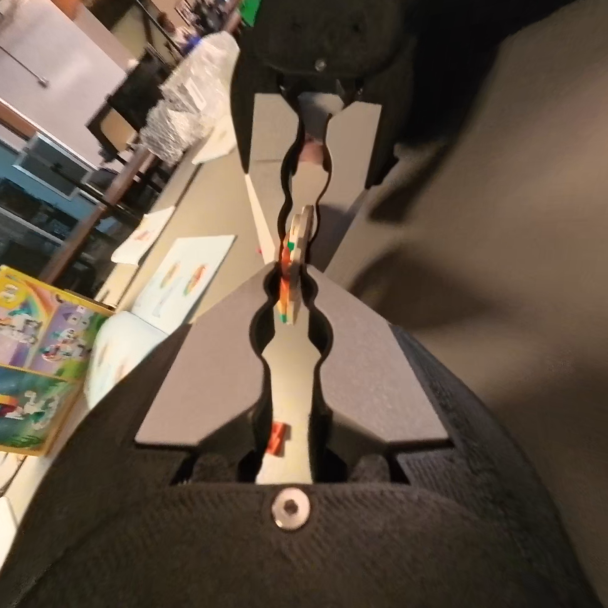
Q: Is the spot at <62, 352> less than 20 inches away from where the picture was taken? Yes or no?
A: yes
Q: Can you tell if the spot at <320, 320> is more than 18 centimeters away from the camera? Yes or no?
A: no
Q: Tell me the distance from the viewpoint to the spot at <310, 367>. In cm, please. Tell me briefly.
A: The spot at <310, 367> has a depth from the camera of 18.4 centimeters.
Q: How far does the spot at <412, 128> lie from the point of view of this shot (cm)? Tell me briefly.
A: The estimated depth of the spot at <412, 128> from the camera is 23.1 centimeters.
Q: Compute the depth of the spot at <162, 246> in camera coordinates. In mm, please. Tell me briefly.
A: The range from the camera to the spot at <162, 246> is 493 millimeters.
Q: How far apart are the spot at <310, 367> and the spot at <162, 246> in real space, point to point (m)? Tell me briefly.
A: The spot at <310, 367> and the spot at <162, 246> are 0.410 meters apart.
